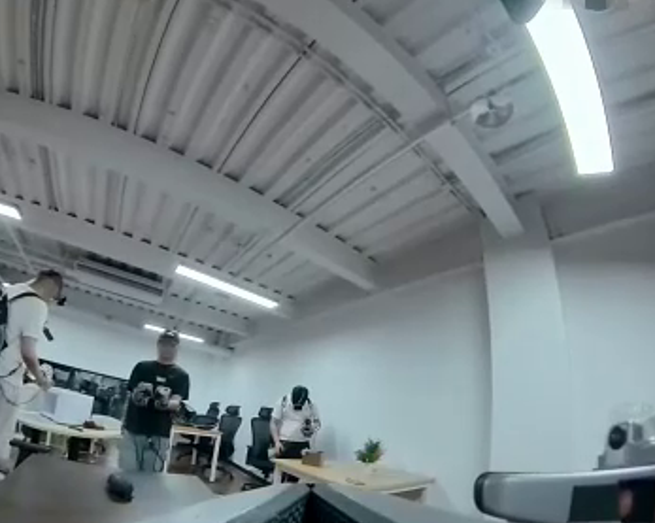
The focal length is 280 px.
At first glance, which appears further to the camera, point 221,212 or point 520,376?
point 221,212

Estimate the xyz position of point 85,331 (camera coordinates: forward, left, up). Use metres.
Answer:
(4.169, 4.494, -1.042)

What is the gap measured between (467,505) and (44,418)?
11.100ft

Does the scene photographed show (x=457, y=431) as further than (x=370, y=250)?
No

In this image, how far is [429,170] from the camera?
220.8cm

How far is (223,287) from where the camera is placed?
290.5 cm

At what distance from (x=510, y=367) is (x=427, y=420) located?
873 mm

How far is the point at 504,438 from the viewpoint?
1.487m

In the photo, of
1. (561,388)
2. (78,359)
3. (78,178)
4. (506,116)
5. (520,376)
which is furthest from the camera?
(78,359)

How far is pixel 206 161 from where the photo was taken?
2.301 m

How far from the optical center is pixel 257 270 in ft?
12.268

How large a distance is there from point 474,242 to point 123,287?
4.504m

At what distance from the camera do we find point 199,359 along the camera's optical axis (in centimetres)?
498.7

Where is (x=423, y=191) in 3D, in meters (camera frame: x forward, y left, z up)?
(2.394, -0.790, 0.596)

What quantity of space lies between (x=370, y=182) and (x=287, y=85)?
97.7 centimetres

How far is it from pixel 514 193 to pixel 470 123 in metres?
0.781

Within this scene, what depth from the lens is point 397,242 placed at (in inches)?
118.54

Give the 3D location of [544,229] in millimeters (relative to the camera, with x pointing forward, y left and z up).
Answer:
(1950, -1618, 321)

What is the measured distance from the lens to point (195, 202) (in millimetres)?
2261

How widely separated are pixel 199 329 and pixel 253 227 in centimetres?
357.0

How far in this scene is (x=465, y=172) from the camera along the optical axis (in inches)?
67.88

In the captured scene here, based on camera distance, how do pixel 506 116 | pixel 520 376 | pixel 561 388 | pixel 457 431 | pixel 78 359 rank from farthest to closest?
pixel 78 359 > pixel 457 431 > pixel 520 376 > pixel 561 388 > pixel 506 116

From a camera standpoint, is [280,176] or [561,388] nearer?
[561,388]
